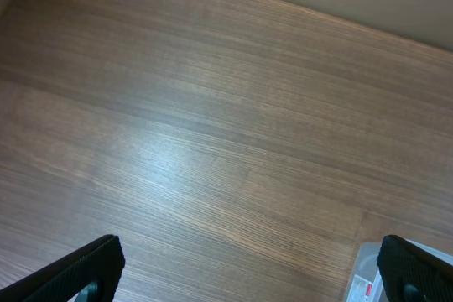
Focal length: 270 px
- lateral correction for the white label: Right.
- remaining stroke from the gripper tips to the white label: 16 centimeters.
